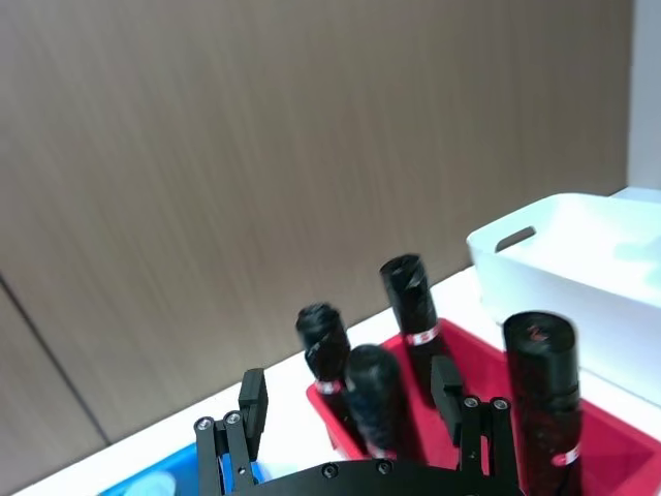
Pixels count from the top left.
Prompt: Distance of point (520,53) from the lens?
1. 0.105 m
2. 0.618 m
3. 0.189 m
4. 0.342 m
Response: 2.

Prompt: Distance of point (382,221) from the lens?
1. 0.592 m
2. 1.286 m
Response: 1.

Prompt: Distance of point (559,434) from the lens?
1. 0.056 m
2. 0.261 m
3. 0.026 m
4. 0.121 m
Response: 2.

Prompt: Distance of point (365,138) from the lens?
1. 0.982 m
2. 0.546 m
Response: 2.

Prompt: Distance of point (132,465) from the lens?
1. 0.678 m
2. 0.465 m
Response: 2.

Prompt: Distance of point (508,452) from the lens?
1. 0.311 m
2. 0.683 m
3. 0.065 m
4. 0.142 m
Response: 4.

